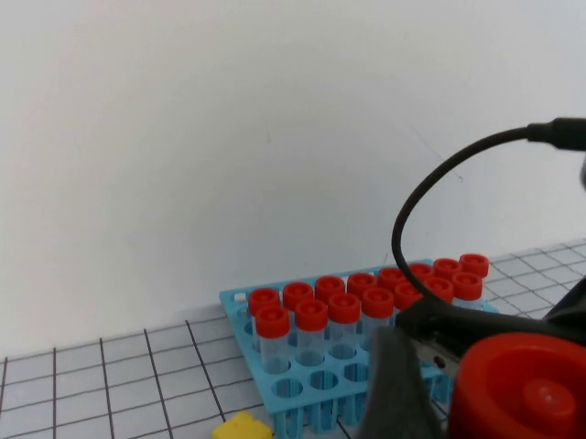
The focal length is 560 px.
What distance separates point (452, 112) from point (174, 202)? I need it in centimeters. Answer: 35.1 centimeters
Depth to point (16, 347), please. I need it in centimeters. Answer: 60.7 centimeters
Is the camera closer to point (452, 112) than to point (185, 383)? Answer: No
